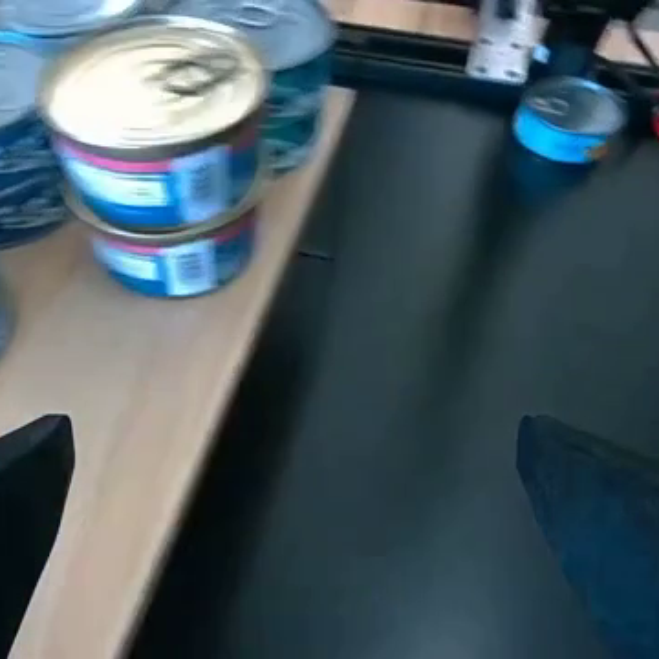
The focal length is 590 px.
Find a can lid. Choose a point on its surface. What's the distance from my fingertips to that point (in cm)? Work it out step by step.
Where the fingertips would meet: pixel (300, 438), depth ~ 11.0 cm
Can lid: pixel (160, 83), depth ~ 22.0 cm
Ahead = object depth - fingertip depth = 22.0 - 11.0 = 11.0 cm
Right of the fingertips ~ -4.2 cm
Down from the fingertips ~ -11.3 cm
Total distance = sqrt(ahead**2 + right**2 + down**2) = sqrt(11.0**2 + (-4.2)**2 + (-11.3)**2) = 16.3 cm
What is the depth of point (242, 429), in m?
0.386
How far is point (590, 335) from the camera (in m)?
0.417
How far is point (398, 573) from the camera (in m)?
0.332
